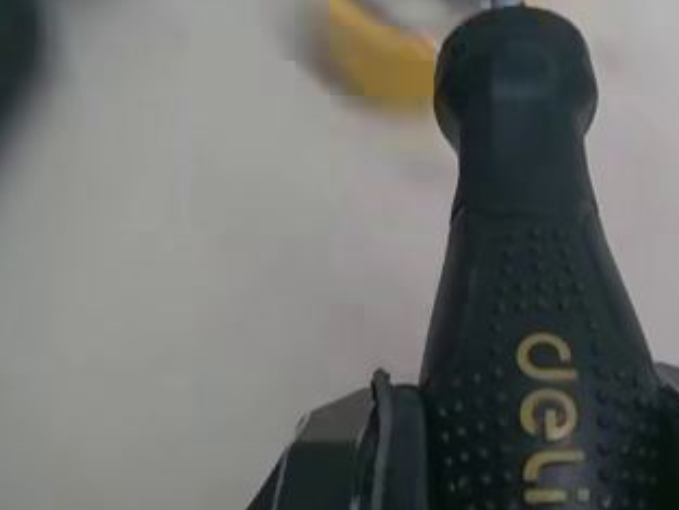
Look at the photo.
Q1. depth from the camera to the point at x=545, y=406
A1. That's 74 mm.

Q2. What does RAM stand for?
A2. Random access memory

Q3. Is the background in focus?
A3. No, the background is quite blurry, while the close-up handle is sharper.

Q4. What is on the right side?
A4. It is a black tool handle with raised dots on its grip.

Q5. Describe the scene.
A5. A black, textured tool handle with yellow lettering fills the right side of the view, with dark gripper-like parts beside it at the bottom. Behind it is a plain, pale surface. A blurry yellow object and some dark shapes appear near the top and left edges.

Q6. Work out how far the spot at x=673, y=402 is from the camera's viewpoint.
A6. About 75 mm from the camera.

